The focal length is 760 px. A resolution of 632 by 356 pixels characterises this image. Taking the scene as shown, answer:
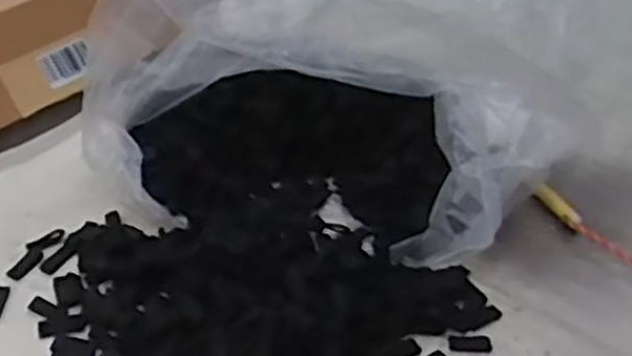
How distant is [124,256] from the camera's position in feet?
1.636

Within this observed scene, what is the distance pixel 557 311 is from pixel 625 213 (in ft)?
0.476

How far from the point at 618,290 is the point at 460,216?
121 mm

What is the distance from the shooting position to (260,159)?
23.55 inches

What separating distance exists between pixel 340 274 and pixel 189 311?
0.333ft

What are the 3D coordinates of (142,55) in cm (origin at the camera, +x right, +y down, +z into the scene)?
(-12.8, -9.1, 55.5)

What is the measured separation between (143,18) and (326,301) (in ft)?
0.772

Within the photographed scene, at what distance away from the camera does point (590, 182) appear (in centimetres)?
65.0

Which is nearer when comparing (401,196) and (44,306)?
(44,306)

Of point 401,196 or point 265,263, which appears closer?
point 265,263

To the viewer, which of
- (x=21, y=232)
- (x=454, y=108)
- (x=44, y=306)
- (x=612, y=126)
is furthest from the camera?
(x=612, y=126)

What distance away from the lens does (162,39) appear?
0.547 meters

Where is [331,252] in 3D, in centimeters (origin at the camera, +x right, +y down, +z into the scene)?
(1.0, 5.0, 51.5)

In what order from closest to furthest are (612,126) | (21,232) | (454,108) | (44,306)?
(44,306)
(21,232)
(454,108)
(612,126)

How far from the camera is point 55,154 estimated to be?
0.569 meters

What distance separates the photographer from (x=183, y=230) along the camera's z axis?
1.719 feet

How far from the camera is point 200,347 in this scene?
431 millimetres

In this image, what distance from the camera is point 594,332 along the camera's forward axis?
51.4 cm

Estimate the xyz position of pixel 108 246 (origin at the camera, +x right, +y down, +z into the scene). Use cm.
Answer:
(-13.8, 4.5, 50.5)

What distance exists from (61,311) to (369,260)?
0.199 metres

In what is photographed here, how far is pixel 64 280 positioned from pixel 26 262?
3.6 cm

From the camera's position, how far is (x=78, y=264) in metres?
0.501

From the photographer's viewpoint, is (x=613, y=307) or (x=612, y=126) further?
(x=612, y=126)
